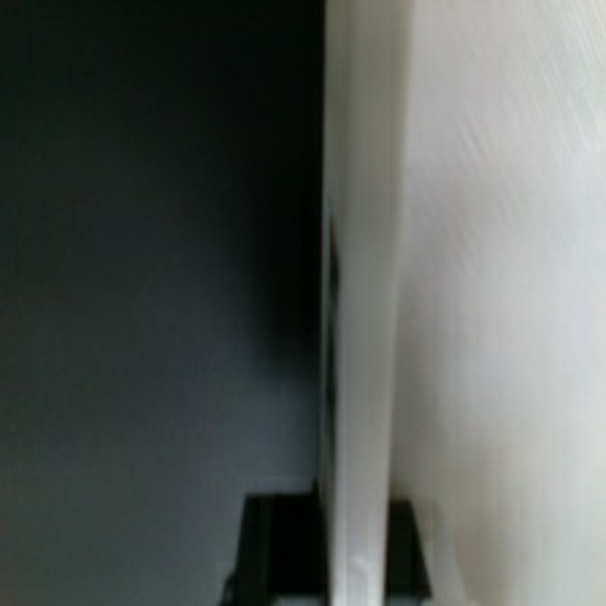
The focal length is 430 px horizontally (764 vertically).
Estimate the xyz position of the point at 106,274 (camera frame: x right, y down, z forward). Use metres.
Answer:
(-0.043, -0.003, 0.093)

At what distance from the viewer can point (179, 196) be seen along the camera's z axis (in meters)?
0.09

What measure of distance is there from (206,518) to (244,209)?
0.160ft

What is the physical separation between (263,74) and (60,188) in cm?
4.4

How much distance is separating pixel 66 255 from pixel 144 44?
0.104ft

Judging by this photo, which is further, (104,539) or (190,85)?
(104,539)

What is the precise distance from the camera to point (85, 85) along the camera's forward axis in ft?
0.27

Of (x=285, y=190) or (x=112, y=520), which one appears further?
(x=112, y=520)

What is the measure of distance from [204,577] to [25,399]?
50mm

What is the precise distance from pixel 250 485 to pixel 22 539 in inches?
2.33

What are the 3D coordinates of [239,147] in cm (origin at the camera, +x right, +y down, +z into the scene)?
(-1.4, -1.7, 8.7)

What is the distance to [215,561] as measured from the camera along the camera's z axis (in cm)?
11.4

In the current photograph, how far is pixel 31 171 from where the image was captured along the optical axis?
3.42 inches

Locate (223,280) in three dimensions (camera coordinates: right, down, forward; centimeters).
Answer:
(-1.9, -0.2, 9.4)

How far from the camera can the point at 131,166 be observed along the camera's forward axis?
8.7cm

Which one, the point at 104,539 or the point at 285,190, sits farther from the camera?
the point at 104,539

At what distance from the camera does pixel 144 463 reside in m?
0.11

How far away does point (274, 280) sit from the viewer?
0.10 m

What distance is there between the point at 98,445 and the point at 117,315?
0.071ft

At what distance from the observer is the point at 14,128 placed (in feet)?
0.28

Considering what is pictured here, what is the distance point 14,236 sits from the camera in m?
0.09
